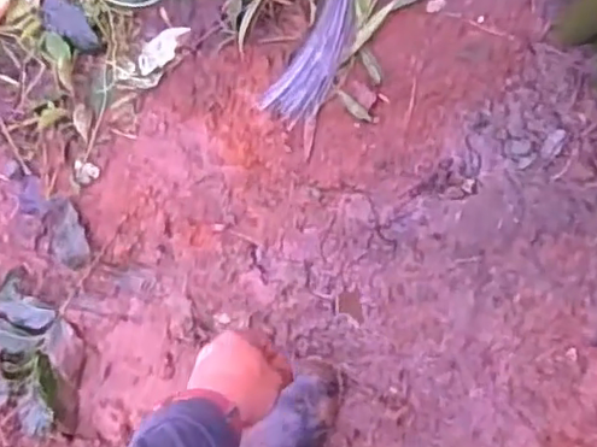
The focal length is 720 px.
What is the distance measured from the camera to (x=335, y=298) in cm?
107.2

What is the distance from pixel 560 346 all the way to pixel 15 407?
0.836m

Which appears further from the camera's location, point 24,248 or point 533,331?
point 24,248

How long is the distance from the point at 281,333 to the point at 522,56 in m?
0.532

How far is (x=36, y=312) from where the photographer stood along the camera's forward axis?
115.1 centimetres

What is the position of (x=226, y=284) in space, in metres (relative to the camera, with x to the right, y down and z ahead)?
(-0.109, 0.089, 1.102)

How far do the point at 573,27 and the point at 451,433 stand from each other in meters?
0.589

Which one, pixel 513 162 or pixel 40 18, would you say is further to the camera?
pixel 40 18

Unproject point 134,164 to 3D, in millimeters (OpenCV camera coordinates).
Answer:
(-253, -94, 1109)

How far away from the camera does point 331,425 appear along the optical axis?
1.074 metres

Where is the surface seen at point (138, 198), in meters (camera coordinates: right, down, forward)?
(-0.247, -0.042, 1.116)

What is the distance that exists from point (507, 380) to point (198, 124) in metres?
0.585

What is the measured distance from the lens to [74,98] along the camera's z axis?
1125 millimetres

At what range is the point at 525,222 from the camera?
99.9 centimetres

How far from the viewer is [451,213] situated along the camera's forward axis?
3.350 feet

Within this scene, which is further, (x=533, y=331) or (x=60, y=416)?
(x=60, y=416)

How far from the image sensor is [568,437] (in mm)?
1015

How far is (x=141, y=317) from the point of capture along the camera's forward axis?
1.129 meters

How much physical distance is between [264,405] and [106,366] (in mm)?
602

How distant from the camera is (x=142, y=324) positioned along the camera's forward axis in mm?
1130

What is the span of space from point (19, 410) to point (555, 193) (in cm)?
88.2
